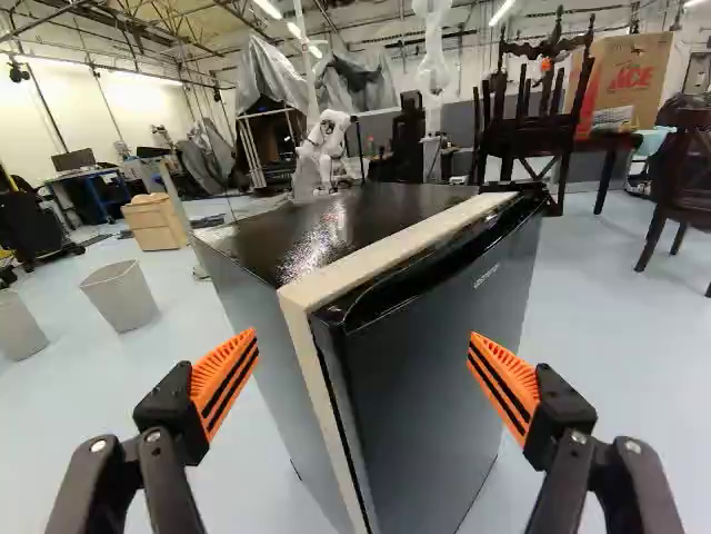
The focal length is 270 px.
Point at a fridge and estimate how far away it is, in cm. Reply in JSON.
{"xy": [363, 288], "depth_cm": 22.9}
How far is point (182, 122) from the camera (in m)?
7.18
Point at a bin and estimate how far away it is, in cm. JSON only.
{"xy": [117, 288], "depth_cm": 150.3}
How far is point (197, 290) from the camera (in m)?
2.03
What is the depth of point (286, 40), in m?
6.10
